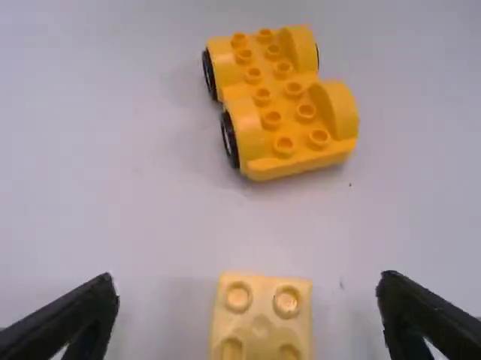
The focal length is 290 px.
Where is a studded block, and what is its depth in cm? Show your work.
Location: (259, 323)
Endpoints: (213, 315), (311, 315)
Size in the image = 311 − 213 = 98 px
True size ≈ 3.1 cm
Depth = focal length × true size / size in the image = 290 × 3.1 / 98 = 9.2 cm
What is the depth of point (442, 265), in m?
0.123
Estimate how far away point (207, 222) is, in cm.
13.3
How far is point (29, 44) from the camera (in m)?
0.202
